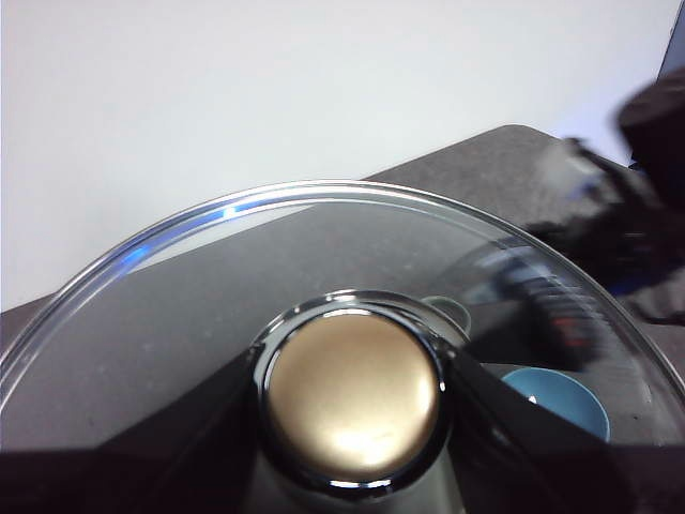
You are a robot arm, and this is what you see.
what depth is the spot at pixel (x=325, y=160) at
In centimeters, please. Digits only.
95.7

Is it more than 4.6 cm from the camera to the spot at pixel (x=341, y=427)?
Yep

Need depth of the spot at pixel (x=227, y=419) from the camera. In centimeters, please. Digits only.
9.6

